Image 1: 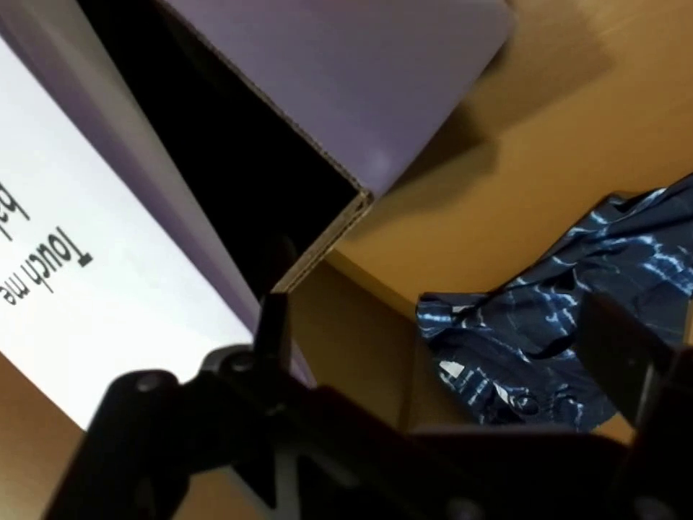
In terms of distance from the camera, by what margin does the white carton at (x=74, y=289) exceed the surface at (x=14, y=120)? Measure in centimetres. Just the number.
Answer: 5.8
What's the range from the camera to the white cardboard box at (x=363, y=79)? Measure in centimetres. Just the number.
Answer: 20.4
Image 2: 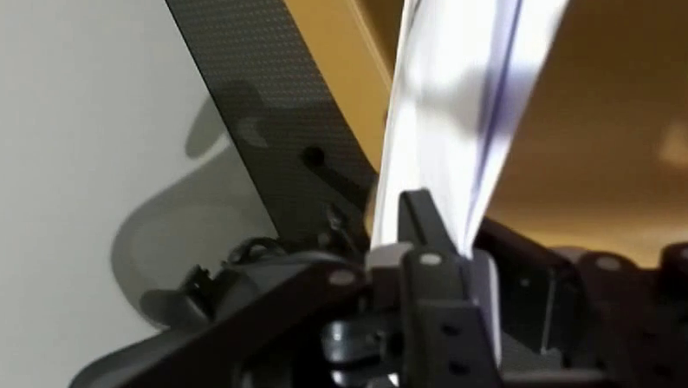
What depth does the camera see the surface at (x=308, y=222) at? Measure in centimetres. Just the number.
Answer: 223.8
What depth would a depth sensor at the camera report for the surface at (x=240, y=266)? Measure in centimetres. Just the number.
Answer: 145.5
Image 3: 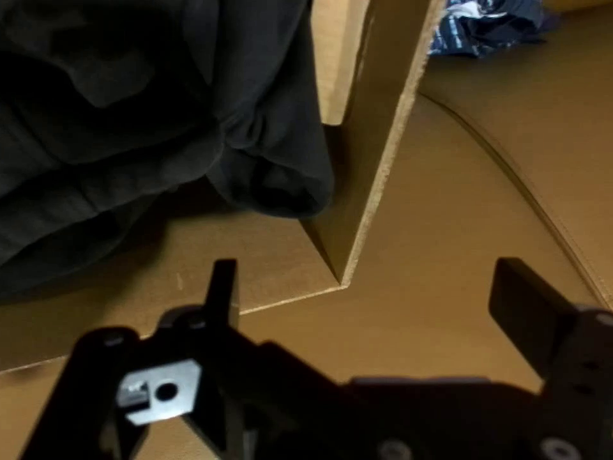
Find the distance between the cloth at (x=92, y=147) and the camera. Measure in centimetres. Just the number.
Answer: 17.3
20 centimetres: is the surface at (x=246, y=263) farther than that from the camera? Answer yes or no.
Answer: yes
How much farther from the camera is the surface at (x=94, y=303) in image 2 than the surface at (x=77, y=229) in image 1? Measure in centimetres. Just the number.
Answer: 154.4
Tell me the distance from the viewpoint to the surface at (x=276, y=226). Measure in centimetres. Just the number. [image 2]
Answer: 240.1
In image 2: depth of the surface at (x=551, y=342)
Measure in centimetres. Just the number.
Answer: 10.2
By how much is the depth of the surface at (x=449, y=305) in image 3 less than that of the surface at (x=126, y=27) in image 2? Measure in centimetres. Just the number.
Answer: 145.8
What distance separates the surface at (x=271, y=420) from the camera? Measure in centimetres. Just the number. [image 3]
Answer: 9.4
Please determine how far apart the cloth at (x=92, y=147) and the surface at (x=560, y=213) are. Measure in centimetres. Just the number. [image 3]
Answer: 45.9
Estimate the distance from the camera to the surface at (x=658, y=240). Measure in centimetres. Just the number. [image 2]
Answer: 46.8
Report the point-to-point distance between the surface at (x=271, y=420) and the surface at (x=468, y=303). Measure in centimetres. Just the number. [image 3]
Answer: 35.5
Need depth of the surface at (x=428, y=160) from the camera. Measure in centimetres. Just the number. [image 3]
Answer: 50.4
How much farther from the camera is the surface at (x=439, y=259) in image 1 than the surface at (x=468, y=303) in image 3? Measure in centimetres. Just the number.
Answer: 18.0
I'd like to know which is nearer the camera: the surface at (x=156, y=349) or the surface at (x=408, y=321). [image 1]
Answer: surface at (x=156, y=349)
